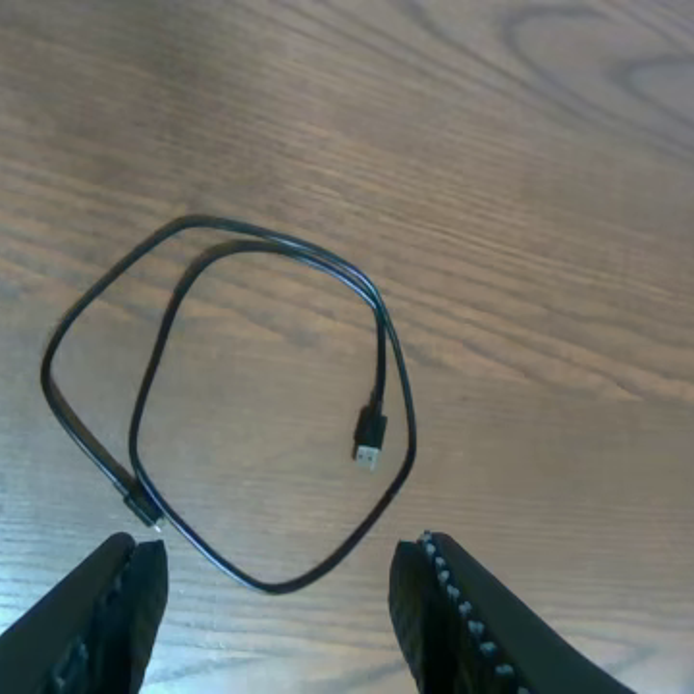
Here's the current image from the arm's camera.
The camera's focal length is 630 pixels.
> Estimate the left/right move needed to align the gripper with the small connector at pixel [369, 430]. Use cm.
Right: 5.3 centimetres
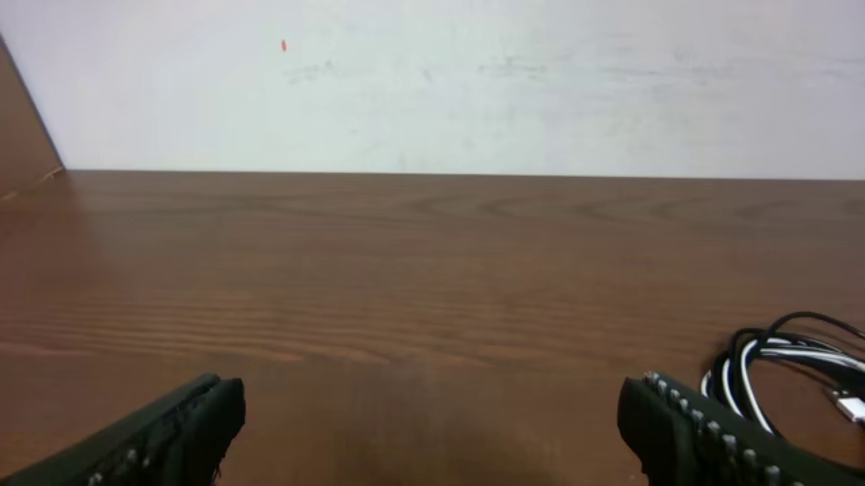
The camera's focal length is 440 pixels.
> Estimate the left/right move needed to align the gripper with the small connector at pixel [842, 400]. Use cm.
Right: 26.8 centimetres
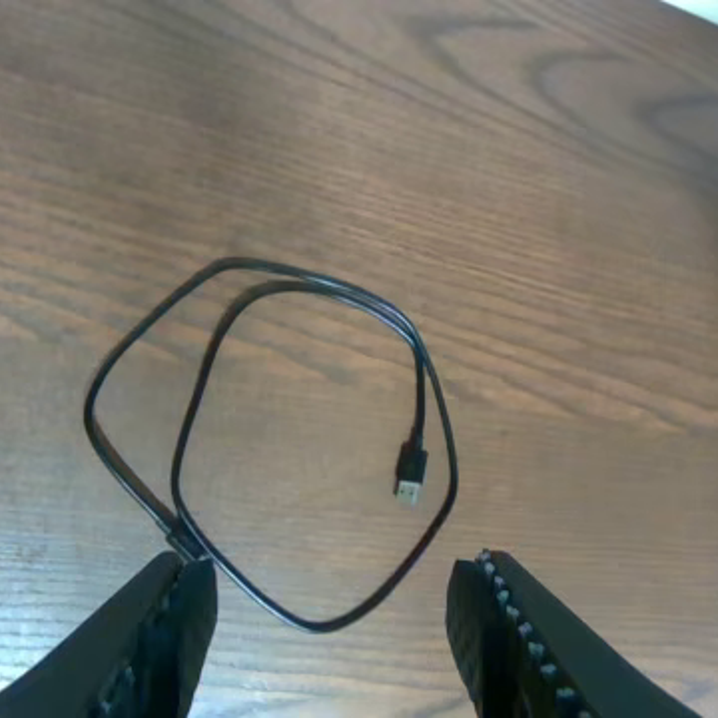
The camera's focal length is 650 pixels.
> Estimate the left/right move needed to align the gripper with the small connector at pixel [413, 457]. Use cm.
Right: 4.8 centimetres
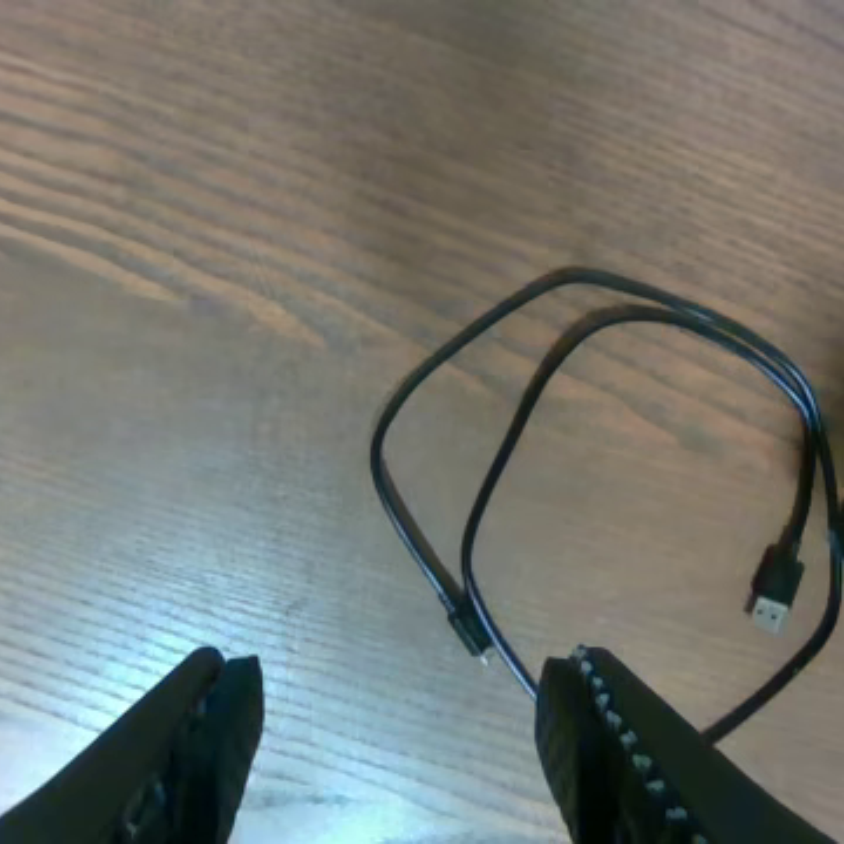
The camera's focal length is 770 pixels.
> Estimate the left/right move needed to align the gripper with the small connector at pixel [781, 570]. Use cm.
Right: 16.8 centimetres
